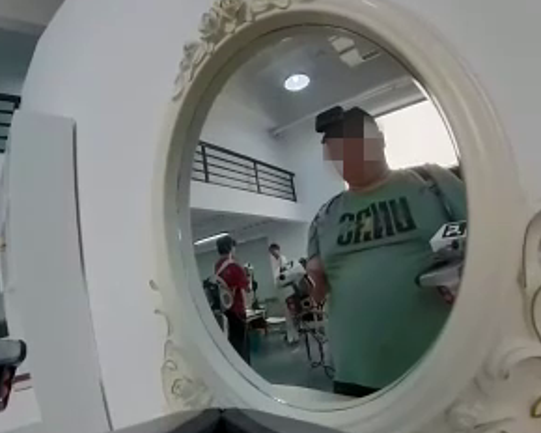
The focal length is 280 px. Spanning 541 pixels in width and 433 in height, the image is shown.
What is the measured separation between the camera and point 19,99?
2.797m

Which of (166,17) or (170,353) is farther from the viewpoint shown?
(166,17)

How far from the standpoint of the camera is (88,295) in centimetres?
87.0

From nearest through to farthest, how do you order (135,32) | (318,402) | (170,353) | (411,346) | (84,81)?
(411,346) < (318,402) < (170,353) < (135,32) < (84,81)

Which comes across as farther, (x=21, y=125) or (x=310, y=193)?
(x=21, y=125)

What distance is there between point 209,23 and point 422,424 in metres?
0.631

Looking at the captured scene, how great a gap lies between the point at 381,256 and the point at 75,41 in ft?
5.577

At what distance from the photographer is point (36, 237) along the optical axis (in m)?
0.787

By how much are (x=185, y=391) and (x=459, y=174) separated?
537 mm

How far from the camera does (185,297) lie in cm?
49.0

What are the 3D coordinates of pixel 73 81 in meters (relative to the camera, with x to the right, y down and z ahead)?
(-0.885, -0.686, 1.107)

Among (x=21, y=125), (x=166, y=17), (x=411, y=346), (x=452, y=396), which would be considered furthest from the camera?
(x=21, y=125)

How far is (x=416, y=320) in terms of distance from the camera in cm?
29.6

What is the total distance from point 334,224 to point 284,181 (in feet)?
0.351

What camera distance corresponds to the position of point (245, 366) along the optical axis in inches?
17.15

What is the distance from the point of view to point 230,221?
19.50 inches

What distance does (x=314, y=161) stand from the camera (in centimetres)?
41.6

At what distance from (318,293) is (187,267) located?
261 mm

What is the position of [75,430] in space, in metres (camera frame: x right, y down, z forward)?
(-0.670, 0.737, 0.652)

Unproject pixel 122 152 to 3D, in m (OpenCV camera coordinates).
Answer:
(-0.398, -0.191, 0.713)

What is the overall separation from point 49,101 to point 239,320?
1.939 m

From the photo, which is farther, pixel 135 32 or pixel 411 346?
pixel 135 32

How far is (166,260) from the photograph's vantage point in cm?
49.6
